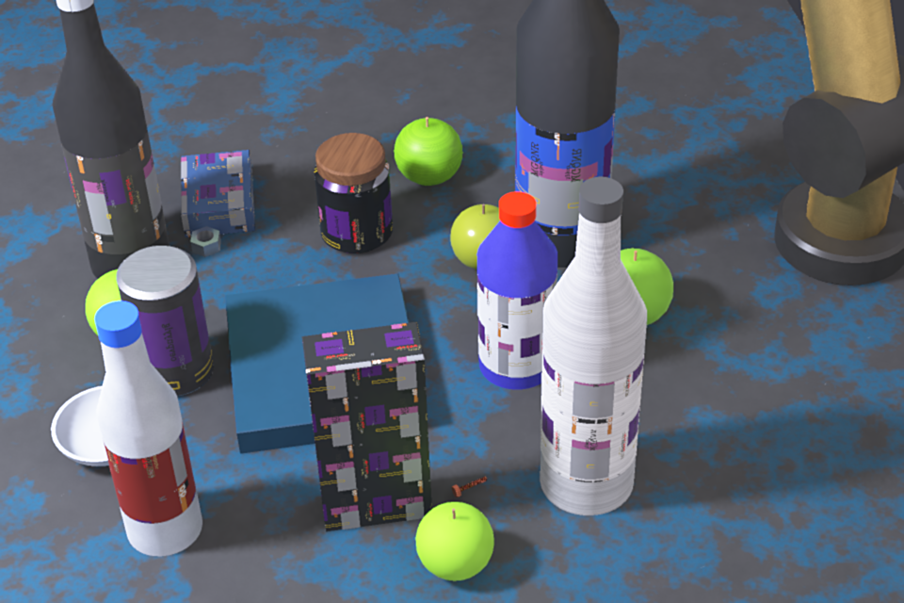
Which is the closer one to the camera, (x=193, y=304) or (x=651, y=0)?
(x=193, y=304)

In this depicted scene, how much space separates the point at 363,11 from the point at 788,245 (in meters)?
0.60

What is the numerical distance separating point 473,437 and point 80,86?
1.456ft

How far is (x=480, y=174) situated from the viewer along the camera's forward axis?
159.7 centimetres

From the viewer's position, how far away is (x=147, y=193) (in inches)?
56.51

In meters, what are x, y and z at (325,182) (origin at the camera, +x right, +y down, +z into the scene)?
(-0.116, -0.109, 1.464)

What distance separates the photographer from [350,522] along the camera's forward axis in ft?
4.15

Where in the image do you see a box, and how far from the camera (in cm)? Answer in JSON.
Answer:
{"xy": [369, 425], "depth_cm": 119.2}

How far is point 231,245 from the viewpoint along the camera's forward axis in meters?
1.53

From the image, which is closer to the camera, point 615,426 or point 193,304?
point 615,426

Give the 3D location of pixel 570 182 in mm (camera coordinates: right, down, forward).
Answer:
(105, -106, 1423)

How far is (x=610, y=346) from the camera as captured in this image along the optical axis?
1.15 metres

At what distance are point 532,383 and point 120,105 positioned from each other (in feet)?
1.40

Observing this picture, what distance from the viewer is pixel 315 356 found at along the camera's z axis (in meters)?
1.16

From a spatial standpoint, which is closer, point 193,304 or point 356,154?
point 193,304

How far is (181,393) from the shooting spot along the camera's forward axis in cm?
137.5

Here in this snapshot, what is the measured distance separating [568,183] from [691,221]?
0.563 ft

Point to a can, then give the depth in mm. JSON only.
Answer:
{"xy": [169, 314], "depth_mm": 1313}

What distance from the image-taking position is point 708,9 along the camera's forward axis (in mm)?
1806
